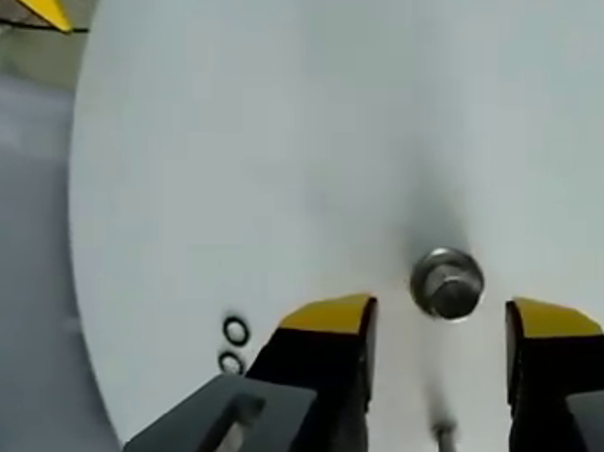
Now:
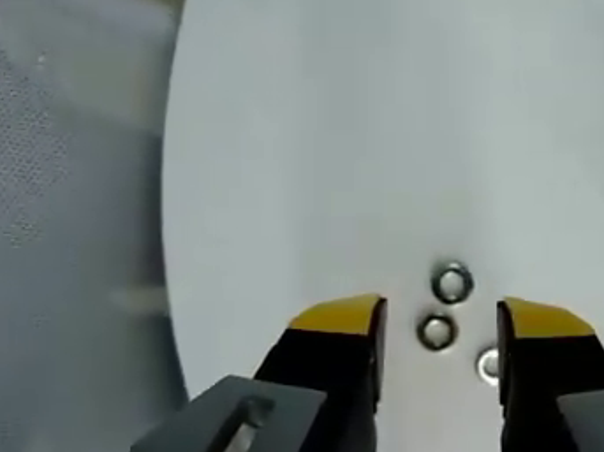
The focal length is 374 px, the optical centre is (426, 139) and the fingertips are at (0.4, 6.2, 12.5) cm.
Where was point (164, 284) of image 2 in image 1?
[79, 310]
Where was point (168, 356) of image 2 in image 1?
[86, 366]
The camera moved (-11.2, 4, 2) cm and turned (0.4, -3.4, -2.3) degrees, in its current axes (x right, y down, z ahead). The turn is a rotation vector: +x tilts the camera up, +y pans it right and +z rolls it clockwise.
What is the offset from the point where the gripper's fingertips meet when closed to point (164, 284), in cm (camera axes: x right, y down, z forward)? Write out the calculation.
In image 1: (79, 310)
Lens distortion: too large to triangulate
Estimated depth: about 16.1 cm
Right of the camera: about -14.7 cm
Down from the camera: about 8.1 cm
From the fingertips = (right, down, depth) - fingertips = (-14.7, 8.1, 16.1) - (0.4, 6.2, 12.5) = (-15.1, 1.9, 3.6) cm
Between the fingers? no
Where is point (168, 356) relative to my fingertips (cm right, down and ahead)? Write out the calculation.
In image 1: (86, 366)
Lens distortion: too large to triangulate
Estimated depth: about 14.8 cm
Right of the camera: about -14.7 cm
Down from the camera: about 12.4 cm
From the fingertips = (right, down, depth) - fingertips = (-14.7, 12.4, 14.8) - (0.4, 6.2, 12.5) = (-15.1, 6.2, 2.3) cm
Between the fingers? no
